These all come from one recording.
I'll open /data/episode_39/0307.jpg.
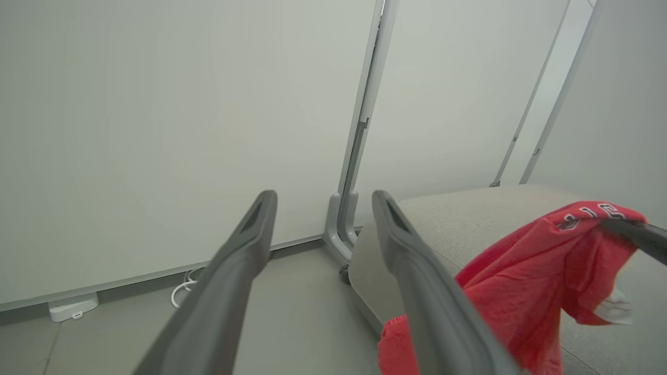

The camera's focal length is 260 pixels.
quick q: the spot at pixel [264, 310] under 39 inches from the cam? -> Yes.
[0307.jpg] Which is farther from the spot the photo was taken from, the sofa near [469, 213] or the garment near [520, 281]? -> sofa
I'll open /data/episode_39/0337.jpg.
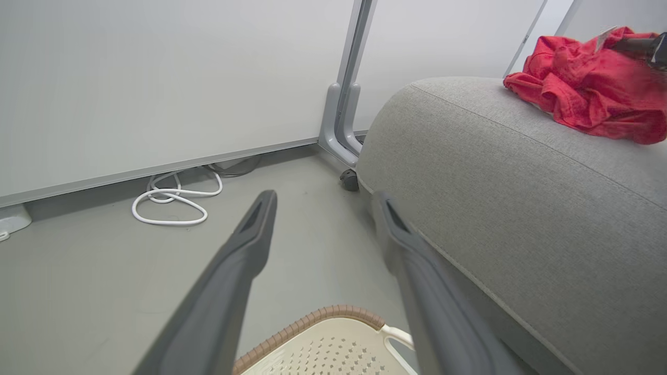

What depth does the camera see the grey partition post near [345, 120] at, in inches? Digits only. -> 30.3
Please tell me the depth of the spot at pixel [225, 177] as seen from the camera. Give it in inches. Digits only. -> 25.5
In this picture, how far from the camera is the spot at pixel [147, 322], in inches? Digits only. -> 14.2
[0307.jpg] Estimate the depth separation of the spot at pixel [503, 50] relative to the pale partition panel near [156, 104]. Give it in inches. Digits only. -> 19.3
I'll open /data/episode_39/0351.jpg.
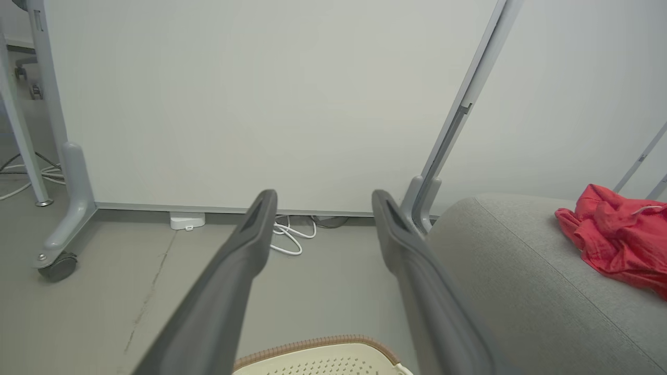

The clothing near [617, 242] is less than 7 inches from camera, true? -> No.
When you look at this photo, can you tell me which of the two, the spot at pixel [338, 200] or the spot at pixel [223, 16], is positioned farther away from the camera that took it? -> spot at pixel [338, 200]
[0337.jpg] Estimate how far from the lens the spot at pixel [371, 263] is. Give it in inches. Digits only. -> 20.7
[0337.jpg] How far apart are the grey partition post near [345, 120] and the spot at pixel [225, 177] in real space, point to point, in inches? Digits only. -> 14.8
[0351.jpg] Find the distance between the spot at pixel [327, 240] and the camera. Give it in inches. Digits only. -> 32.6
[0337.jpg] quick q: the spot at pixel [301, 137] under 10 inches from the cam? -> No.
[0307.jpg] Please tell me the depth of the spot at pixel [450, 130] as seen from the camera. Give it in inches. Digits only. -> 40.7
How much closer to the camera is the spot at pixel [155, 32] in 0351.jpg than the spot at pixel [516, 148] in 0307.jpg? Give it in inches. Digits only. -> 32.6
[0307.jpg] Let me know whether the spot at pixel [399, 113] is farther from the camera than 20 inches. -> Yes.
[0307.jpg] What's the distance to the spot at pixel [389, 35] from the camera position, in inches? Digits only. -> 28.3
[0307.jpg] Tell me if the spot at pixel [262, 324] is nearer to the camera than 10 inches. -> No.
